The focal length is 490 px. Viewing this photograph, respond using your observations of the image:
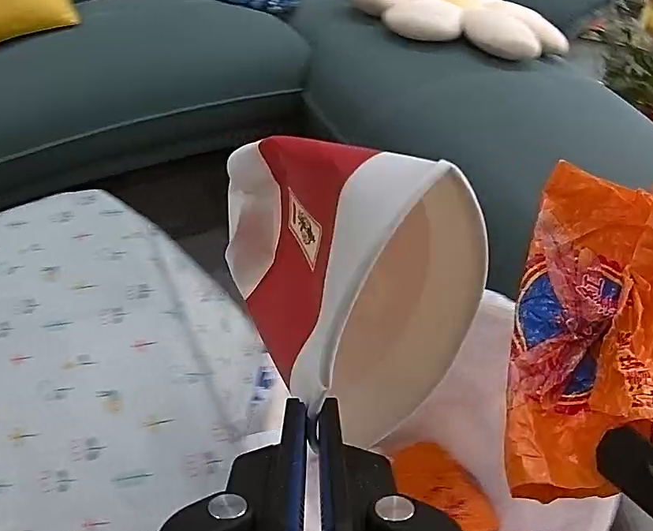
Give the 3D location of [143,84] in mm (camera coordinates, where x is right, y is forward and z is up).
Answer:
(-311, 754, 315)

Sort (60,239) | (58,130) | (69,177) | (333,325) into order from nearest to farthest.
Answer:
(333,325) → (60,239) → (58,130) → (69,177)

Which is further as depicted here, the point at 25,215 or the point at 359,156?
the point at 25,215

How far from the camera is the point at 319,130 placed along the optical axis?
2.912 ft

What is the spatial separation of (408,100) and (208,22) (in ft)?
1.451

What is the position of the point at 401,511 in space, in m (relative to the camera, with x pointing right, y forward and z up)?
(0.013, 0.074, -0.041)

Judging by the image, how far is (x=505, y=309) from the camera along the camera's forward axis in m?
0.363

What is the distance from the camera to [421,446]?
46.4 cm

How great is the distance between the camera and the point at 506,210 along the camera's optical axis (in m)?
0.592

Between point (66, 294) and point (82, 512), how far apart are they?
177mm

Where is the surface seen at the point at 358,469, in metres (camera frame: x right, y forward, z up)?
(0.007, 0.091, -0.040)

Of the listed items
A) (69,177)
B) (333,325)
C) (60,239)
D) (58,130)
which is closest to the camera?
(333,325)

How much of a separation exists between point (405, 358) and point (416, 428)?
0.343m

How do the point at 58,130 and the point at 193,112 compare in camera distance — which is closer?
the point at 58,130

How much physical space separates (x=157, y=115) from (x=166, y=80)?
0.209 feet

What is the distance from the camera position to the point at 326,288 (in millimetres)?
119

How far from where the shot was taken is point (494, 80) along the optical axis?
2.581 feet

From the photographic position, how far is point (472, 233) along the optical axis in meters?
0.139

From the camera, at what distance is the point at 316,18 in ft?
3.156

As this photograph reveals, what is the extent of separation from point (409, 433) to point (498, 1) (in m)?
1.040

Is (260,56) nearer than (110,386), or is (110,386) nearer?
(110,386)

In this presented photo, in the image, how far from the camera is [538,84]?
0.813 metres

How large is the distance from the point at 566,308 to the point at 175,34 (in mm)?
867
